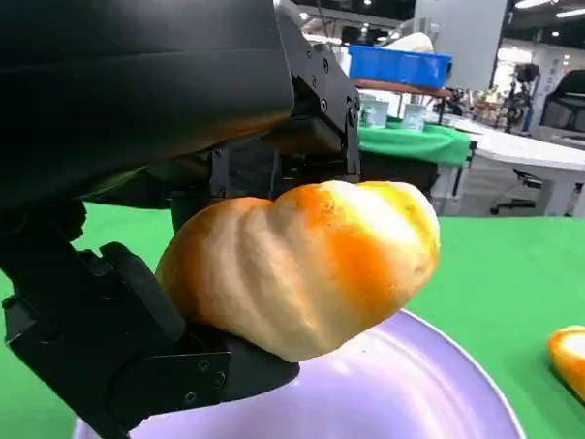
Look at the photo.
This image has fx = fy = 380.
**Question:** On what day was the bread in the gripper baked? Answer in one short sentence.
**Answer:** The photo can't show what day the bread was baked.

**Question:** Which object, the plate at (x=392, y=406) or point (x=425, y=11), has more distance to the camera?
**Answer:** point (x=425, y=11)

**Question:** Range to point (x=480, y=140), in inches?
**Answer:** 39.4

**Question:** Find the distance between point (x=464, y=363) and the camera. Measure in inches.
**Answer:** 8.1

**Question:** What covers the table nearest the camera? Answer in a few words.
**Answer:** A green cloth or surface

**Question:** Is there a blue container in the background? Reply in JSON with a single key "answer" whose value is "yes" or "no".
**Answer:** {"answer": "yes"}

